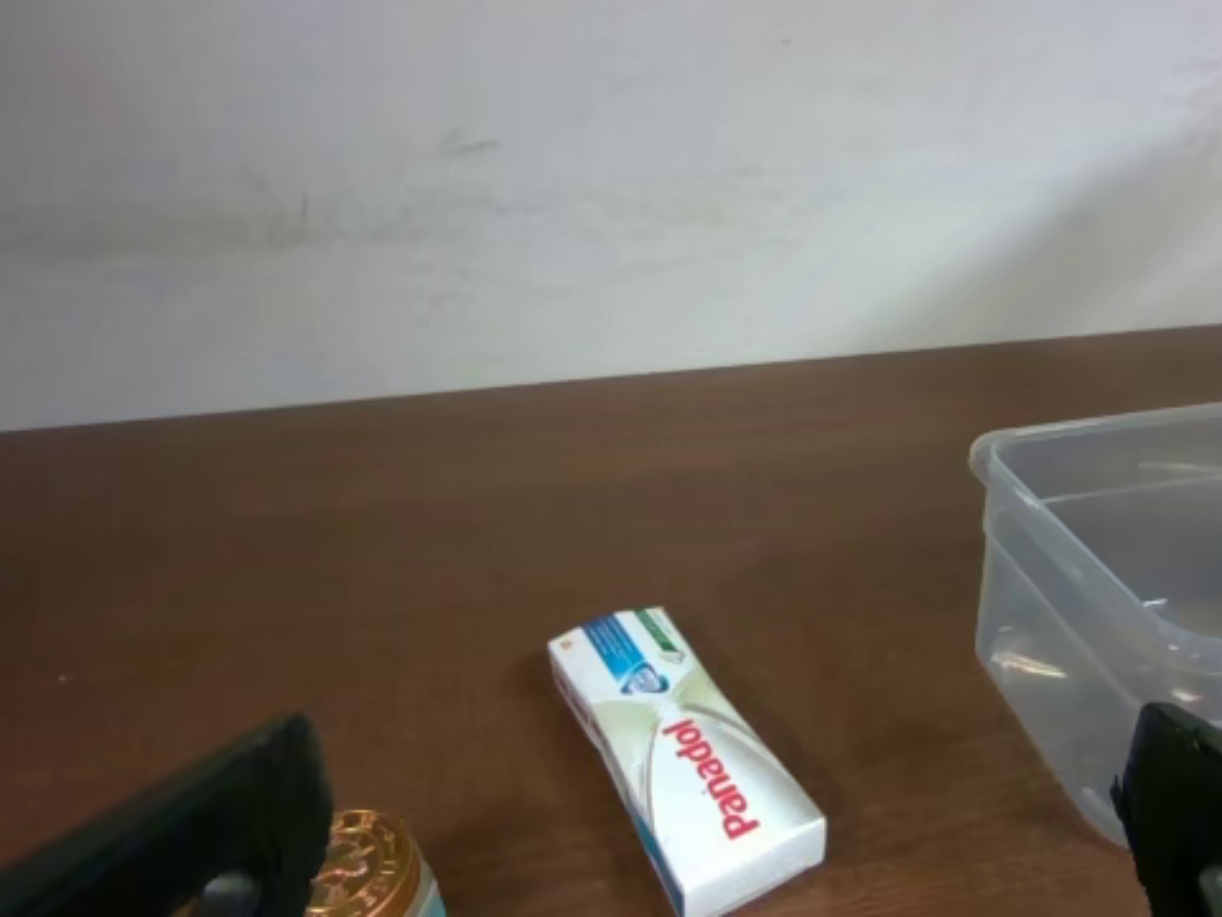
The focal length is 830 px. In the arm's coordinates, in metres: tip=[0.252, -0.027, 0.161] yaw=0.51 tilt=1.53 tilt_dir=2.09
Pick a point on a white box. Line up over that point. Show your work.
White box: pixel (726, 816)
Spot straight below the gripper: below the picture
Gap right in the picture ≈ -0.003 m
Gap up in the picture ≈ 0.107 m
Picture right, in the arm's axes = (cos(yaw), sin(yaw)) = (cos(0.51), sin(0.51)) = (0.873, 0.488)
Picture up, in the arm's axes = (-sin(yaw), cos(yaw)) = (-0.488, 0.873)
Move = gap right × picture right + gap up × picture up = -0.003 × (0.873, 0.488) + 0.107 × (-0.488, 0.873) = (-0.055, 0.092) m
Target = tip + move = (0.252, -0.027) + (-0.055, 0.092) = (0.197, 0.065) m
Length of the move = √((-0.055)² + 0.092²) = 0.107 m
Lined up before the move (within 0.02 m)? 0.107 ≥ 0.02, so no
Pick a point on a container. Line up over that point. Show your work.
Container: pixel (1192, 520)
Spot straight below the gripper: below the picture
Gap right in the picture ≈ 0.200 m
Gap up in the picture ≈ 0.237 m
Picture right, in the arm's axes = (cos(yaw), sin(yaw)) = (cos(0.51), sin(0.51)) = (0.873, 0.488)
Picture up, in the arm's axes = (-sin(yaw), cos(yaw)) = (-0.488, 0.873)
Move = gap right × picture right + gap up × picture up = 0.200 × (0.873, 0.488) + 0.237 × (-0.488, 0.873) = (0.059, 0.305) m
Target = tip + move = (0.252, -0.027) + (0.059, 0.305) = (0.311, 0.278) m
Length of the move = √(0.059² + 0.305²) = 0.311 m
Lined up before the move (within 0.02 m)? 0.311 ≥ 0.02, so no
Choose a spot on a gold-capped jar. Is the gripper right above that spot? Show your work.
Gold-capped jar: pixel (378, 882)
Spot straight below the gripper: below the picture
Gap right in the picture ≈ -0.093 m
Gap up in the picture ≈ 0.067 m
Picture right, in the arm's axes = (cos(yaw), sin(yaw)) = (cos(0.51), sin(0.51)) = (0.873, 0.488)
Picture up, in the arm's axes = (-sin(yaw), cos(yaw)) = (-0.488, 0.873)
Move = gap right × picture right + gap up × picture up = -0.093 × (0.873, 0.488) + 0.067 × (-0.488, 0.873) = (-0.114, 0.013) m
Target = tip + move = (0.252, -0.027) + (-0.114, 0.013) = (0.138, -0.014) m
Length of the move = √((-0.114)² + 0.013²) = 0.115 m
Lined up (within 0.02 m)? 0.115 ≥ 0.02, so no
